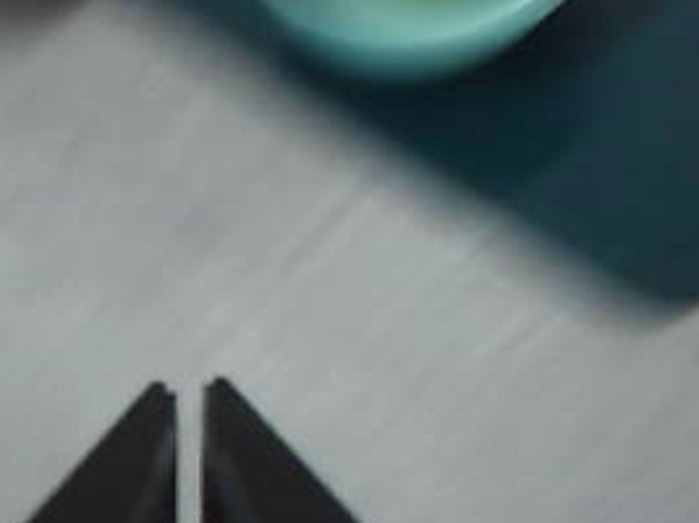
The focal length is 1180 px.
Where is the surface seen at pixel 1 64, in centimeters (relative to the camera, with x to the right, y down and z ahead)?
(-13.6, -7.7, 44.5)

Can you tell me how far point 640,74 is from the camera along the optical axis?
417 mm

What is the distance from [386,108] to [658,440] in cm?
13.9

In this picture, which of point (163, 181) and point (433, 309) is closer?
point (433, 309)

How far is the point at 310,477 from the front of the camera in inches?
4.04

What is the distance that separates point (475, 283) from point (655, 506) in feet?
0.271

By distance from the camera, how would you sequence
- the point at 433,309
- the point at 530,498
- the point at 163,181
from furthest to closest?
the point at 163,181 → the point at 433,309 → the point at 530,498

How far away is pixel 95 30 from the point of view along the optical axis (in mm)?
448

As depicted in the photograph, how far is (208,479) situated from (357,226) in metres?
0.300

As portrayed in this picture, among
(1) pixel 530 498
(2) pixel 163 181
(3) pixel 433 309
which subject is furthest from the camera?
(2) pixel 163 181

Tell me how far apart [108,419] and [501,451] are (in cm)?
12.2

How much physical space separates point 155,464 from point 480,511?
0.883 ft

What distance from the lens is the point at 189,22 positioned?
44.4 centimetres

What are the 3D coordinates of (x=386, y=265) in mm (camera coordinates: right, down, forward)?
(12, 1, 396)

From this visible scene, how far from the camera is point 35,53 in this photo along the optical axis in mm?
446

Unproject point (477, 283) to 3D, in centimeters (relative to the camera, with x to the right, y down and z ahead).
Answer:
(4.1, 0.7, 39.1)

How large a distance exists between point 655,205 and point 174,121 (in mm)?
167

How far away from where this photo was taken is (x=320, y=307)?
39.2cm

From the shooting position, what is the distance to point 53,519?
0.092 m

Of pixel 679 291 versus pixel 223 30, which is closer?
pixel 679 291

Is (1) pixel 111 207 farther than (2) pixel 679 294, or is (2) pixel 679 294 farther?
(1) pixel 111 207

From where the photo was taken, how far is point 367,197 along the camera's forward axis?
0.408 m

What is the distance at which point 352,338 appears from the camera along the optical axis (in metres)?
0.386
